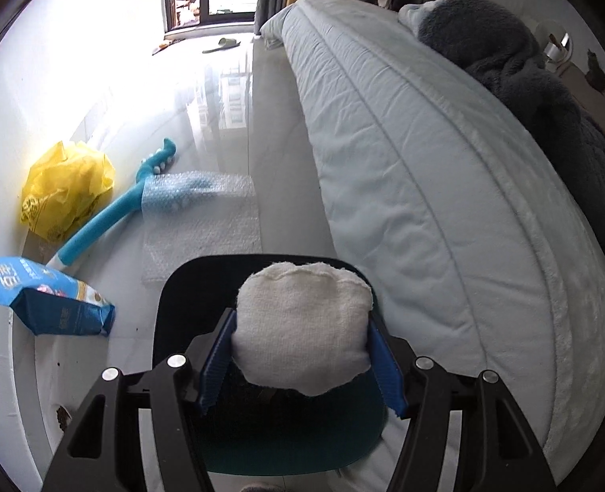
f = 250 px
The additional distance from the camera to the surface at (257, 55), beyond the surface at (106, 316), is 0.631m.
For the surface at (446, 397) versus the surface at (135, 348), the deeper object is the surface at (135, 348).
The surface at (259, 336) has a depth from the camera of 0.095m.
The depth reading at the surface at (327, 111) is 0.344m.
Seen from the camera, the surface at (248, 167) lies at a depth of 0.652m.
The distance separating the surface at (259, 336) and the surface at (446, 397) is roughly 0.075m.
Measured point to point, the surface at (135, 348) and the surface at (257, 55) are 1.428m apart.
